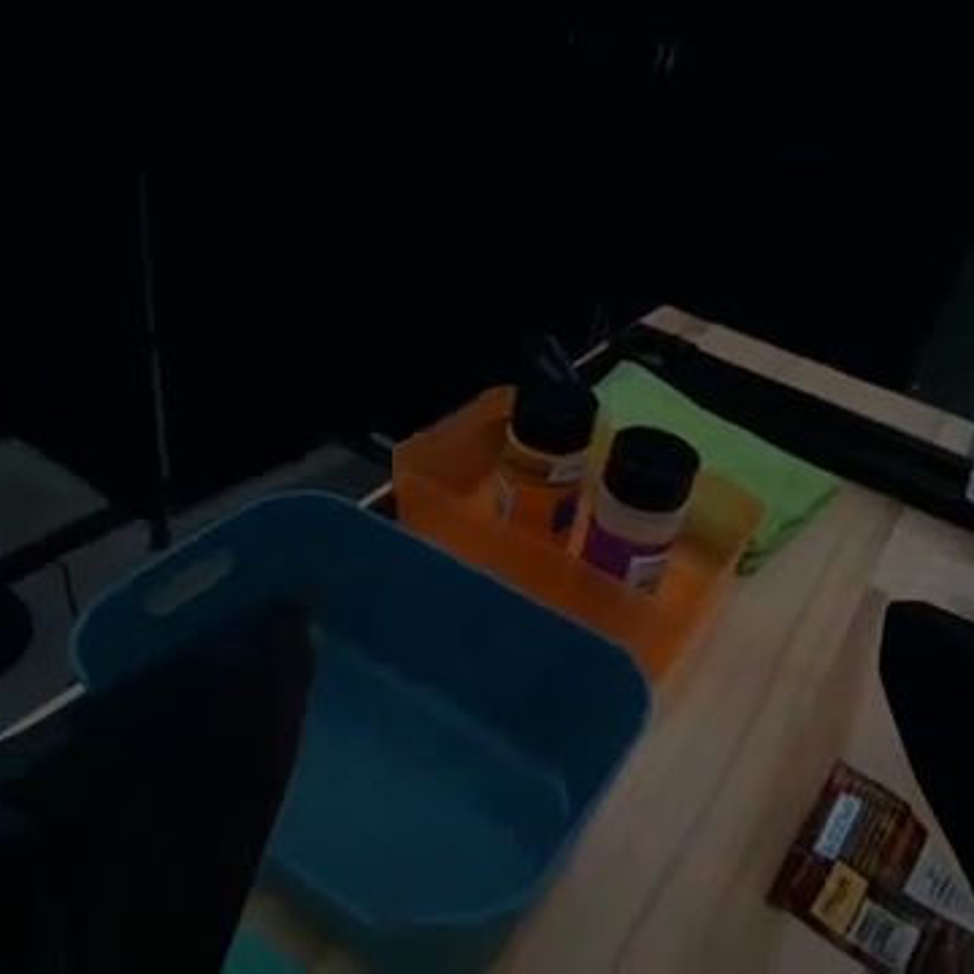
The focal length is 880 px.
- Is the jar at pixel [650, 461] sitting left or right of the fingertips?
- right
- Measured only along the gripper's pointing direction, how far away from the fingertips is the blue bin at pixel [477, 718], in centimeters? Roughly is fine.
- roughly 26 cm
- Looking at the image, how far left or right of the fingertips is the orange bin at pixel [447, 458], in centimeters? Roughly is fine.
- left by 6 cm
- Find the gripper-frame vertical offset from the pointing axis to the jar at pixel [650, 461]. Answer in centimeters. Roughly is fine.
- down by 8 cm
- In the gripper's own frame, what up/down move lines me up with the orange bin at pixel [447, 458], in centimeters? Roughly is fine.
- down by 10 cm
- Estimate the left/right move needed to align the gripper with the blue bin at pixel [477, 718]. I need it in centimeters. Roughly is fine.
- left by 4 cm
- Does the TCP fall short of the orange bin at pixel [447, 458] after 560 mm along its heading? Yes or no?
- no
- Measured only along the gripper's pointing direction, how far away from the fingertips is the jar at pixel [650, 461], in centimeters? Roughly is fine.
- roughly 32 cm
